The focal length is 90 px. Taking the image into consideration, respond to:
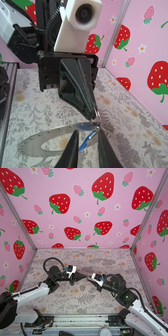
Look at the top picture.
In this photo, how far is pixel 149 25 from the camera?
564 mm

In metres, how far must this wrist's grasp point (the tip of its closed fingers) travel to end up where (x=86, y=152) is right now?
0.310

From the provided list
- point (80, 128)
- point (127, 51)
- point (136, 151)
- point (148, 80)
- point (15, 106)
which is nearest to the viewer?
point (80, 128)

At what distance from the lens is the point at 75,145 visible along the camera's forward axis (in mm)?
75

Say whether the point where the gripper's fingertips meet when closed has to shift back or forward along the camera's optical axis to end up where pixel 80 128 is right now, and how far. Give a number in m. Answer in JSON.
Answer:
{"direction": "forward", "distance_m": 0.020}

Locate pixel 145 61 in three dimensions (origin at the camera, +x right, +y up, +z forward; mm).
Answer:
(412, 138, 601)

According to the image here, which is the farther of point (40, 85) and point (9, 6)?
point (9, 6)

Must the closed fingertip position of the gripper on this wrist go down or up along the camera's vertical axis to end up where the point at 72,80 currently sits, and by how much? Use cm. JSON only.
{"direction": "up", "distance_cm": 5.3}

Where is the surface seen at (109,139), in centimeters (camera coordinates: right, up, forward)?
(10.9, -22.0, 39.7)

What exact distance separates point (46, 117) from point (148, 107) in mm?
618

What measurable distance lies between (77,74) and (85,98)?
34mm

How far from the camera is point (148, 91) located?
1.973 feet

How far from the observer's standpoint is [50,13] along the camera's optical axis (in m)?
0.168

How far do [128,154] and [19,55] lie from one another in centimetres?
47.6

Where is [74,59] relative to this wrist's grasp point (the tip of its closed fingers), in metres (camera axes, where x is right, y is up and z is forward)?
(-0.017, 0.083, 0.046)

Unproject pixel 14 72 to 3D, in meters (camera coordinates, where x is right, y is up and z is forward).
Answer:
(-0.417, 0.064, 0.588)

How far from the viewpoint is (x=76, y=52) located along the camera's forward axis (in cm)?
16.0

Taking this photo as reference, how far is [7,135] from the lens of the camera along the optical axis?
339mm

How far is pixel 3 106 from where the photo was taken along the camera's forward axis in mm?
405

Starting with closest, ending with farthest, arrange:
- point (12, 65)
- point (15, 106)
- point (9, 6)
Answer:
point (9, 6), point (15, 106), point (12, 65)

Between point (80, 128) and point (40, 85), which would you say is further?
point (40, 85)

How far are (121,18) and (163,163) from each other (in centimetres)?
86.8

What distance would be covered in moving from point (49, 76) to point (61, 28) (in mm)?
67

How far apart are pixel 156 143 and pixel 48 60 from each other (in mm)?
568

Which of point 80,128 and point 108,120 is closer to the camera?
point 80,128

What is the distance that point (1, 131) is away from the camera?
0.344 meters

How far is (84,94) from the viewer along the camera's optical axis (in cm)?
11.0
